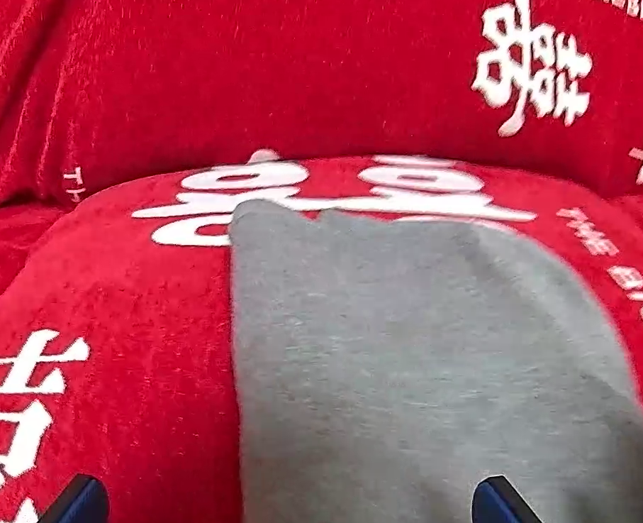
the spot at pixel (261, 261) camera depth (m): 0.247
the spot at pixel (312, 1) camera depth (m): 0.431
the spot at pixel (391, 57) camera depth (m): 0.460
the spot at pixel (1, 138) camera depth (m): 0.442
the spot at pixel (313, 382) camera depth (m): 0.168
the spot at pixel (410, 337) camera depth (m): 0.197
